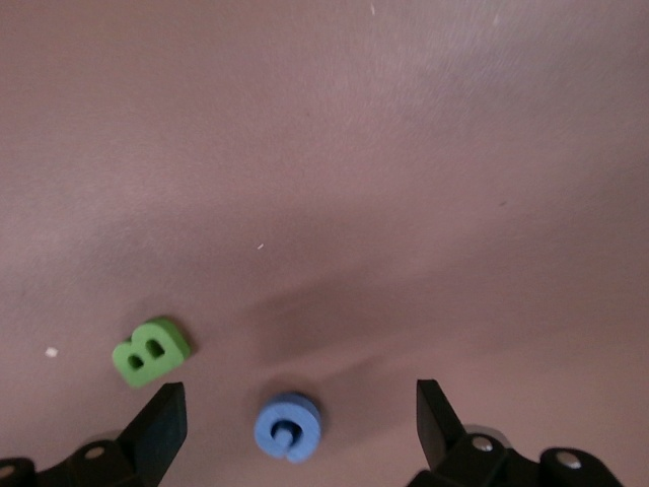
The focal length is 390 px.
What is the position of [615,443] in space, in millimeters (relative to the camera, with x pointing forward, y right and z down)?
(195, 144, 99)

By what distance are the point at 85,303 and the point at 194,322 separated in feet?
0.17

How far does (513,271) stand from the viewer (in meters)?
0.18

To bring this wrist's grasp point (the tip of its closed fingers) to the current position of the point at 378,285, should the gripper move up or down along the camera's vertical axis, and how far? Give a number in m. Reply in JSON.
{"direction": "up", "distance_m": 0.041}

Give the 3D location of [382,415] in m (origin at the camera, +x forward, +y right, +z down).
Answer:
(0.193, 0.028, 0.084)

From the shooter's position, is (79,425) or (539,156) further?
(79,425)

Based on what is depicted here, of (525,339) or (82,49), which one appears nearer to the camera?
(82,49)

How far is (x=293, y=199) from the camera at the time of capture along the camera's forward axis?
171 mm

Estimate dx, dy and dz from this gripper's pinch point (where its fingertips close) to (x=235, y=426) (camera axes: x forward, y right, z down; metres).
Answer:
(0.032, -0.035, 0.031)

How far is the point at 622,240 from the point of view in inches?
6.82

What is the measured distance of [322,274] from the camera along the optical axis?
0.584 ft

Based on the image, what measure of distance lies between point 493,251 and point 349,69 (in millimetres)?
100

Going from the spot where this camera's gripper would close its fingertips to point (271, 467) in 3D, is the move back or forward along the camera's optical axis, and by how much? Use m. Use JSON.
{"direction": "forward", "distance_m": 0.037}

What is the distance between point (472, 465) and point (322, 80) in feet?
0.47

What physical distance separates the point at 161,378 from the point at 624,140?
0.772 ft

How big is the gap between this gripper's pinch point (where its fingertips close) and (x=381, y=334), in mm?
45

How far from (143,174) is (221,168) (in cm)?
3.4

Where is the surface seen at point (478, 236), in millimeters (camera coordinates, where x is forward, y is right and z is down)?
(174, 67, -4)

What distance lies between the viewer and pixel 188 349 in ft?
0.60

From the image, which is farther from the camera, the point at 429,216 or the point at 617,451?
the point at 617,451

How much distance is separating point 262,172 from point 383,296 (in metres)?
0.08

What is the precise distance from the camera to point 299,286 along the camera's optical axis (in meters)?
0.18

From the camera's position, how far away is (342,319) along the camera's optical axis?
0.18m

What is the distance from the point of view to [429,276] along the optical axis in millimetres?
178

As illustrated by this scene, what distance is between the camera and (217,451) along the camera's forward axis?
7.84 inches
